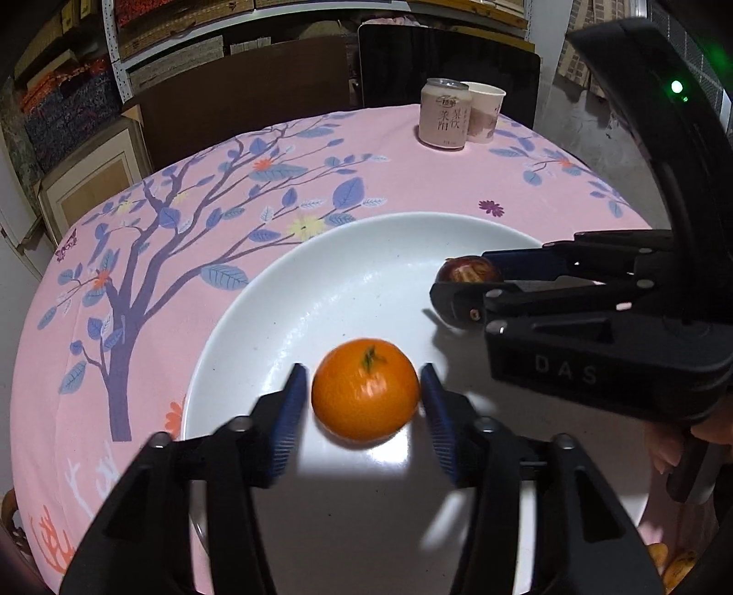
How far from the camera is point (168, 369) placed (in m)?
0.149

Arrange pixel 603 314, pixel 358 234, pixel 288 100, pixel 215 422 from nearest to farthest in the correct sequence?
pixel 603 314, pixel 215 422, pixel 358 234, pixel 288 100

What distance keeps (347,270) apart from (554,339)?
0.126 metres

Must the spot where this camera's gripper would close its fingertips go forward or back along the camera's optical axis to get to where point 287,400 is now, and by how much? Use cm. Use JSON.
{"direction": "back", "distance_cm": 4.1}

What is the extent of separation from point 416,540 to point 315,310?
0.135 m

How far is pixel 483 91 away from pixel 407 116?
132mm

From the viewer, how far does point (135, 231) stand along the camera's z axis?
0.778ft

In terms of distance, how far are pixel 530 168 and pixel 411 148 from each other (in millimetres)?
162

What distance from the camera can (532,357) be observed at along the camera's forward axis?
67 mm

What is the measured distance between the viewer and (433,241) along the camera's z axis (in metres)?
0.176

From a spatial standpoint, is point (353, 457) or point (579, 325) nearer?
point (579, 325)

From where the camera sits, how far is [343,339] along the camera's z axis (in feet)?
0.508

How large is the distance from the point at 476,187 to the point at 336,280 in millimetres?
197

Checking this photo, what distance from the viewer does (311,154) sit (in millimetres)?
299

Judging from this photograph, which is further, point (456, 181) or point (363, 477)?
point (456, 181)

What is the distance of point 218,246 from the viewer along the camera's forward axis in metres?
0.215

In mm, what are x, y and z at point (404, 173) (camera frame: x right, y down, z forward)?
(44, -136, 274)

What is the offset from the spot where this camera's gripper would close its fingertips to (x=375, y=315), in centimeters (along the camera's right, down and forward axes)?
(0.8, -2.7, 3.3)

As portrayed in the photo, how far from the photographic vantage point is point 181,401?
0.137m

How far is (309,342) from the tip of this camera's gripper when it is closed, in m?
0.038

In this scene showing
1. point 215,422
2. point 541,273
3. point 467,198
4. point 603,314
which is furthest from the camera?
point 467,198

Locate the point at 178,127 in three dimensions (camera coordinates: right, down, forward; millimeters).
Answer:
(-692, -658, 738)

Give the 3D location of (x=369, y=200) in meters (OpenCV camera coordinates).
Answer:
(0.007, -0.092, 0.244)

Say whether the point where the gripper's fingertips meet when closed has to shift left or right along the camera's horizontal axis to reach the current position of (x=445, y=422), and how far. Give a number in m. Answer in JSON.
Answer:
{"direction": "right", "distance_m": 0.025}

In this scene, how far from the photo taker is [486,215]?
0.766 ft

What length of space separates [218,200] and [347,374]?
25.4 centimetres

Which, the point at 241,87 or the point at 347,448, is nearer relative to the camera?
the point at 347,448
